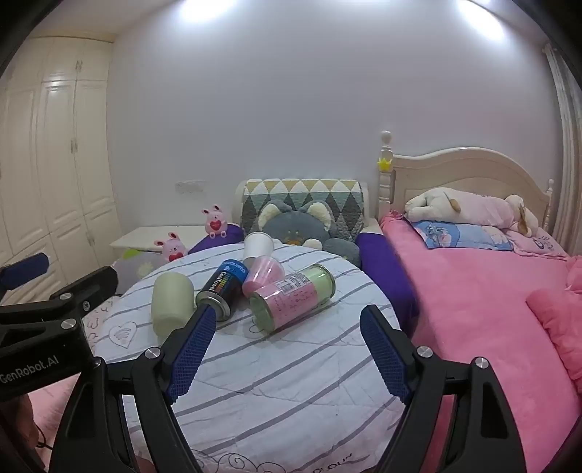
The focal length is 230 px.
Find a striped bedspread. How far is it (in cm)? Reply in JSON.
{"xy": [295, 400], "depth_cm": 21.7}
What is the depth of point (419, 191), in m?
1.129
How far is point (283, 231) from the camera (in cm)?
104.6
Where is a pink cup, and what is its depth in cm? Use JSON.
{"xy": [267, 270], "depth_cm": 39.5}
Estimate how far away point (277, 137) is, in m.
1.189
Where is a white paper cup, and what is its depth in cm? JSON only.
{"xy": [259, 243], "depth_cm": 49.3}
